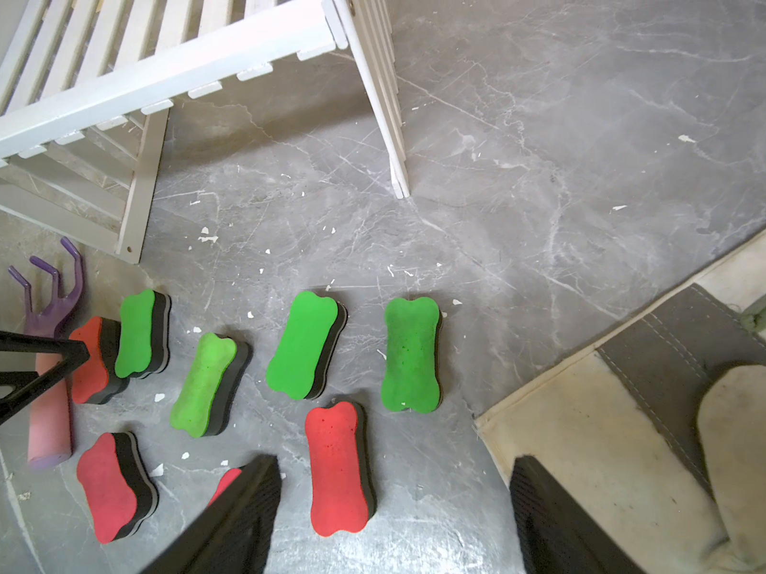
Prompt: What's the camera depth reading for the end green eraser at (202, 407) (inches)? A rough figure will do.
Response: 10 in.

